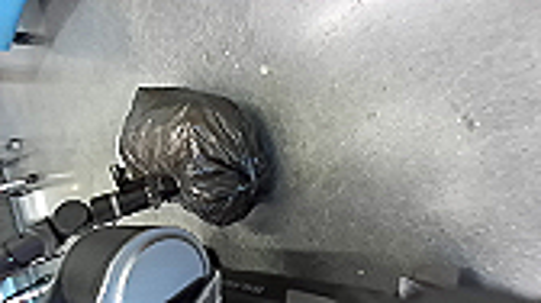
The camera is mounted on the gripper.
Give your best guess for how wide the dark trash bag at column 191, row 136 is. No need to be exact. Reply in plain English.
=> Measured across, the dark trash bag at column 191, row 136 comes to 166 millimeters.
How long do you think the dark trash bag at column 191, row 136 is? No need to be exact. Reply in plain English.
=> Tip to tip, the dark trash bag at column 191, row 136 measures about 290 millimeters.
